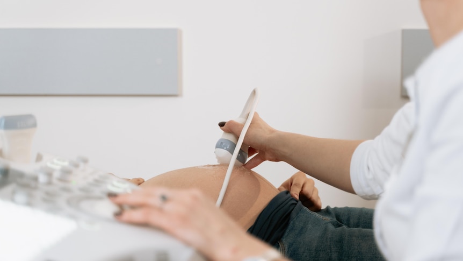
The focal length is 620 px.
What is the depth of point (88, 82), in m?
1.91
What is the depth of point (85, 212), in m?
0.86
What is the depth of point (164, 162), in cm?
195.7
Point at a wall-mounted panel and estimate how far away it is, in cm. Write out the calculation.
Pixel: (414, 51)
Edge pixels: (402, 95), (420, 29)
Apparent size = sqrt((420 - 402)**2 + (95 - 29)**2) = 68 px
Actual size ~ 21.0 cm
Depth = focal length * actual size / apparent size = 620 * 21.0 / 68 = 191.5 cm
